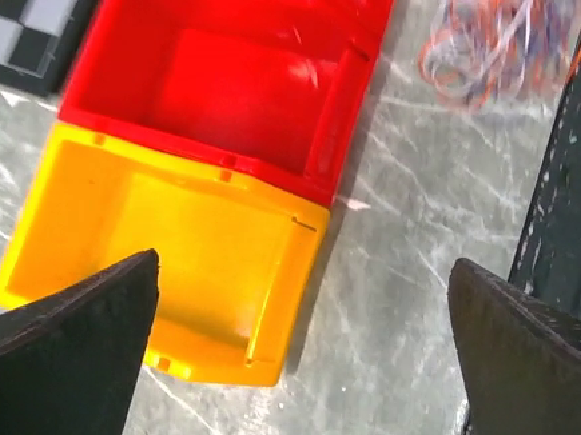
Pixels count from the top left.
Operator: What depth would a depth sensor at the camera report for the point at 394,256? Measure in m. Answer in JSON.
Robot: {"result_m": 0.360}
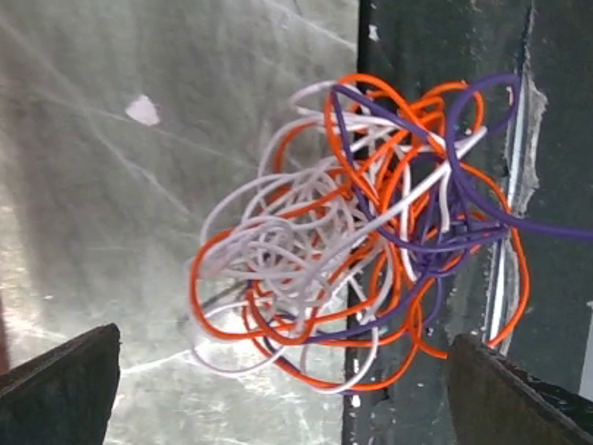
Operator: What depth would a depth sensor at the camera report for the point at 264,223? Measure in m. Answer in JSON.
Robot: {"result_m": 0.202}
